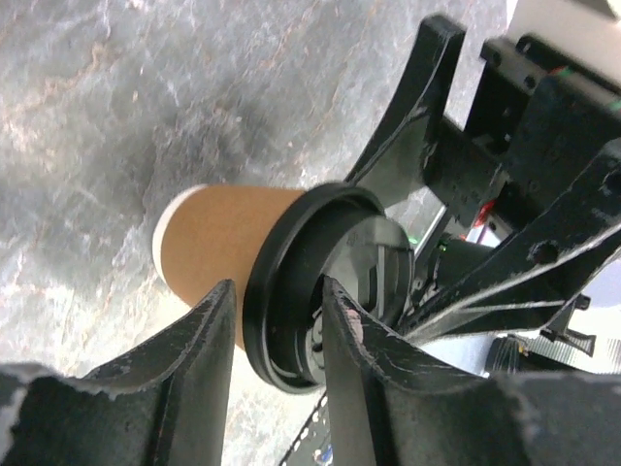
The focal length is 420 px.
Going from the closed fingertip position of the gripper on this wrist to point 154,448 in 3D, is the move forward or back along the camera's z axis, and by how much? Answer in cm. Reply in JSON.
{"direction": "back", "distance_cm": 9.4}

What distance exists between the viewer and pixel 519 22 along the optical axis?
7.12 inches

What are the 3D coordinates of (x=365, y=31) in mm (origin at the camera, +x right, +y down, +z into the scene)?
(39, -144, 303)

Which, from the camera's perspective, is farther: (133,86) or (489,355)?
(489,355)

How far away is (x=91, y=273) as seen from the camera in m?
0.184

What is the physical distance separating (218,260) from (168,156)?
6.8 centimetres

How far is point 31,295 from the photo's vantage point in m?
0.165

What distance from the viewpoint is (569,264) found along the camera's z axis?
0.584 ft

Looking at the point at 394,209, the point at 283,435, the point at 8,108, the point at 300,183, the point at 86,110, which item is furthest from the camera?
the point at 394,209

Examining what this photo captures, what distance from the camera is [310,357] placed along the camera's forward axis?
0.149 metres

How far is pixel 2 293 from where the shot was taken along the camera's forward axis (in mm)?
157

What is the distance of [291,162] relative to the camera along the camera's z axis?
0.897ft

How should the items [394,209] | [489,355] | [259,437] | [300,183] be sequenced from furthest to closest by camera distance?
1. [489,355]
2. [394,209]
3. [259,437]
4. [300,183]

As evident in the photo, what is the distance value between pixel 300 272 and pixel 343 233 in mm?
21

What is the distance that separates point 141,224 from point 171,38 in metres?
0.088

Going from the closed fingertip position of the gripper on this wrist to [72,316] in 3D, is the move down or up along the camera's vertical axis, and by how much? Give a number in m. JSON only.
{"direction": "down", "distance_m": 0.019}

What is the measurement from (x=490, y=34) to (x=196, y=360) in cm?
53.2

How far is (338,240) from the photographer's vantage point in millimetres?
148

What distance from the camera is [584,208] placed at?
15.0 cm

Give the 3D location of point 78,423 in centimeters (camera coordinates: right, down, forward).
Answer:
(-2.3, 1.9, 3.9)

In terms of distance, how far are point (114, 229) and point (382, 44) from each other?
245 mm

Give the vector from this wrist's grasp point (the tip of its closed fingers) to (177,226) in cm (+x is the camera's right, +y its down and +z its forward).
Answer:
(-4.9, -2.2, 4.2)

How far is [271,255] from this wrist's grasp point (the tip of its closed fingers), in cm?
1.2

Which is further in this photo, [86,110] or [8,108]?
[86,110]

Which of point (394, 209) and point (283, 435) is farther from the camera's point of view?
point (394, 209)

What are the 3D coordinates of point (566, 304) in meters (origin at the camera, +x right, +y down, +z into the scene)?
(0.110, 0.031, 0.189)

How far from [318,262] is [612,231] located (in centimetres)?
9.9
